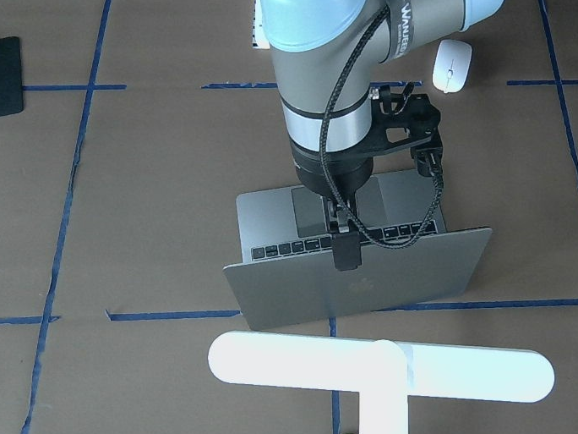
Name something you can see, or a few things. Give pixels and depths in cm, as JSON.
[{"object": "white computer mouse", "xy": [453, 57], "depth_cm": 100.7}]
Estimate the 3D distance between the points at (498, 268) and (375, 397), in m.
0.478
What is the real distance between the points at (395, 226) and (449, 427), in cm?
29.9
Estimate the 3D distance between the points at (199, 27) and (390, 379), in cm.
82.8
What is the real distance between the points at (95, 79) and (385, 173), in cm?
51.6
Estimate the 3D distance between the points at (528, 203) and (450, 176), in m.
0.130
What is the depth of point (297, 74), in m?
0.429
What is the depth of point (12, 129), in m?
0.935
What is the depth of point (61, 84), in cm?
97.1
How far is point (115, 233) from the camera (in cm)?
87.1
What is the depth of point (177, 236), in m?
0.876
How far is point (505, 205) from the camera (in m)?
0.918
